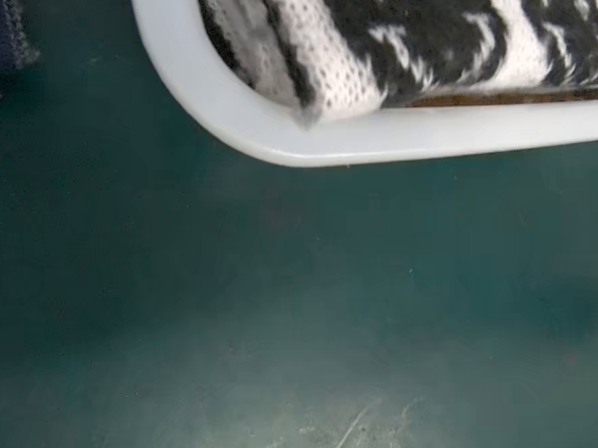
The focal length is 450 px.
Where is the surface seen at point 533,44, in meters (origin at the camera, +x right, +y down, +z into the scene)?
(0.087, -0.062, 0.157)

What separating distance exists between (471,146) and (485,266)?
0.447 feet

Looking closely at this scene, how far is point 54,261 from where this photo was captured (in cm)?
18.8

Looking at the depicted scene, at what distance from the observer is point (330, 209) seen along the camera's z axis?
227 millimetres

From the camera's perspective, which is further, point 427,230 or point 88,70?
point 427,230

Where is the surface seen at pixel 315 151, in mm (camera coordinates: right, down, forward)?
(5, -17, 118)

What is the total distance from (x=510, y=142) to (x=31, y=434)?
196 mm

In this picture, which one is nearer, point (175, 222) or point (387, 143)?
point (387, 143)

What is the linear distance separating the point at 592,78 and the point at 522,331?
144 millimetres

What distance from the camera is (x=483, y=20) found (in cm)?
15.0

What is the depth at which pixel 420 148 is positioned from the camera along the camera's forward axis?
12.9 centimetres

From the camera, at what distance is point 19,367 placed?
0.180 metres

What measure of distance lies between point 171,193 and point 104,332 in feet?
0.193

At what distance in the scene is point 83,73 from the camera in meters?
0.200

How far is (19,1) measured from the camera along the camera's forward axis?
0.642ft

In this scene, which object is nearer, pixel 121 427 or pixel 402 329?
pixel 121 427

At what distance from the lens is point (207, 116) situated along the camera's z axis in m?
0.111

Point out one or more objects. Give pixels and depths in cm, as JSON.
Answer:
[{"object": "white perforated basket", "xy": [422, 138], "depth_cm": 12.9}]
